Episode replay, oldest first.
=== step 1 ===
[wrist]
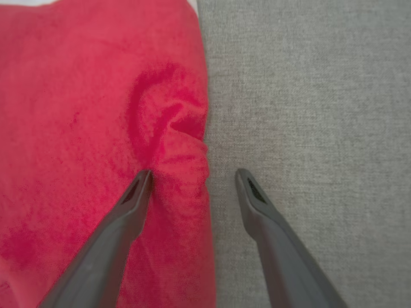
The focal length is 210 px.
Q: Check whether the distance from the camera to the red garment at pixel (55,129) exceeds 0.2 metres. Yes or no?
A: no
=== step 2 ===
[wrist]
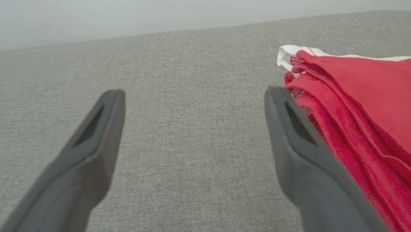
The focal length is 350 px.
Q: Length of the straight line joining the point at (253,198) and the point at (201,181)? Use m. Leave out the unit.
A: 0.035
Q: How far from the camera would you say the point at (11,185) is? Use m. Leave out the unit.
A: 0.239
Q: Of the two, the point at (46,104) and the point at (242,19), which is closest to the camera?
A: point at (46,104)
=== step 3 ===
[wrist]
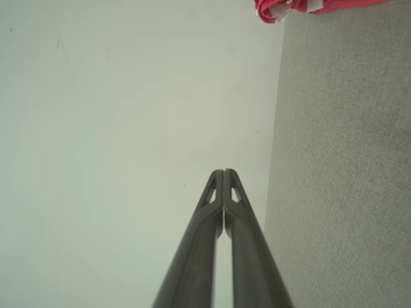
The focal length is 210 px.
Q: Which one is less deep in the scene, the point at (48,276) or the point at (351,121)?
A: point at (351,121)
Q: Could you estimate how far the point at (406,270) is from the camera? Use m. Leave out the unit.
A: 0.124
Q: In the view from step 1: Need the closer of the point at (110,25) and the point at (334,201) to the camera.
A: point at (334,201)
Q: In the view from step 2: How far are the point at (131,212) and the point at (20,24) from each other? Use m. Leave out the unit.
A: 0.472
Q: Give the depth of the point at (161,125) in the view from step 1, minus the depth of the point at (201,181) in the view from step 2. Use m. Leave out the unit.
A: -0.115
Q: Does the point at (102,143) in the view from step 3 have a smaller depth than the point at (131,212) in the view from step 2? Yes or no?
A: no
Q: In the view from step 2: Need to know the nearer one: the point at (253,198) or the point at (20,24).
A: point at (253,198)
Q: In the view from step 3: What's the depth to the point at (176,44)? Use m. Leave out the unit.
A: 0.526
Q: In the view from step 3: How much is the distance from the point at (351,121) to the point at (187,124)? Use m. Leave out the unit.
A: 0.413
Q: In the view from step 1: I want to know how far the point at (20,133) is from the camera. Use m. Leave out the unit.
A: 0.125
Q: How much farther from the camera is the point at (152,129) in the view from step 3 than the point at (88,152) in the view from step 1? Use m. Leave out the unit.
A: 0.437
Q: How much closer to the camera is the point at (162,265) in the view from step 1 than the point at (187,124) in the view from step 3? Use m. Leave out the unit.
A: 0.452
